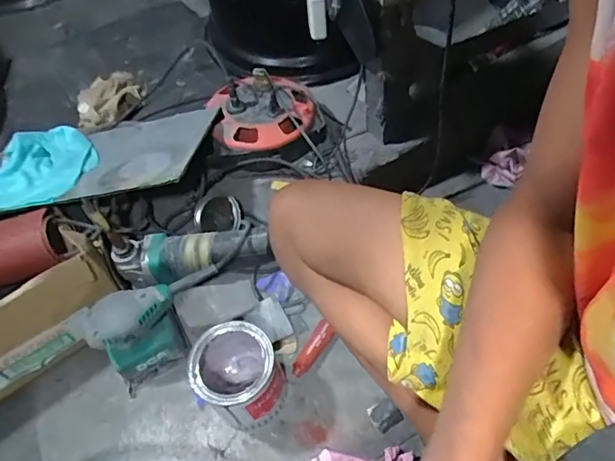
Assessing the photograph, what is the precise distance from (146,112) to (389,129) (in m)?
0.548

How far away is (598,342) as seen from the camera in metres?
0.296

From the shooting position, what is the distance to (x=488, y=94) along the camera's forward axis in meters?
0.850

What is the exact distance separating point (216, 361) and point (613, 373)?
0.552 meters

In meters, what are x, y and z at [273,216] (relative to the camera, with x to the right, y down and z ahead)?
(-0.038, -0.016, 0.580)

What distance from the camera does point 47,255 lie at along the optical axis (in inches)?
30.40

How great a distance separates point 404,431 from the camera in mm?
671

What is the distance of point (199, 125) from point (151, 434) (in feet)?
1.737

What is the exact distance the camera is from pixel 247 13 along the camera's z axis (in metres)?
0.985

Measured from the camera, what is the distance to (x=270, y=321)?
769 mm

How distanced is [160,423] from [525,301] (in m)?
0.557

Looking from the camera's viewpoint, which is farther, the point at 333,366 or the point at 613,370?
the point at 333,366

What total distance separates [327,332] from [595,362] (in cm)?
46.4

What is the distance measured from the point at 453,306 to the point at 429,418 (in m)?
0.135

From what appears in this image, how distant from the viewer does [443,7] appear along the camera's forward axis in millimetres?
1096

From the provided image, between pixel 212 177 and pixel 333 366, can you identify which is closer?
pixel 333 366

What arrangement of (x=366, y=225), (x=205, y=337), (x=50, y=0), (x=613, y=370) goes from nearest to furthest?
(x=613, y=370)
(x=366, y=225)
(x=205, y=337)
(x=50, y=0)

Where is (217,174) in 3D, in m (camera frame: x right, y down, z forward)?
(-0.167, -0.104, 0.943)

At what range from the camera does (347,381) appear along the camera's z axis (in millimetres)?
721

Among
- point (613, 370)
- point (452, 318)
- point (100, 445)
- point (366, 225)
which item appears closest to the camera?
point (613, 370)

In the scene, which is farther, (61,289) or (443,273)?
(61,289)

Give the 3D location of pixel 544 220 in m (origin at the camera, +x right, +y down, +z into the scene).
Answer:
(0.174, -0.007, 0.356)

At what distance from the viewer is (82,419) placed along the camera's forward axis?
738 millimetres
